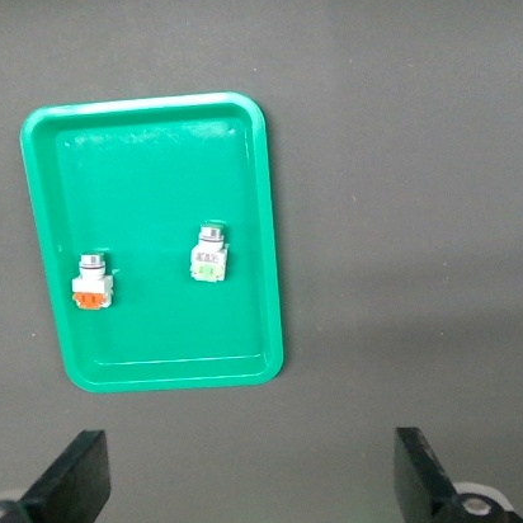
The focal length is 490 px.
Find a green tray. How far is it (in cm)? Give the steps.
Position in the image: (126, 175)
Edges: (140, 100), (163, 387)
Size in pixels = sqrt((163 - 140)**2 + (387 - 100)**2) = 288 px
Real size ~ 33.3 cm
Distance from the camera = focal length * real size / size in pixels = 490 * 33.3 / 288 = 56.7 cm
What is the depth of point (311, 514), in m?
0.668
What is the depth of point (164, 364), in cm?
61.5
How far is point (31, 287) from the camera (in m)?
0.597
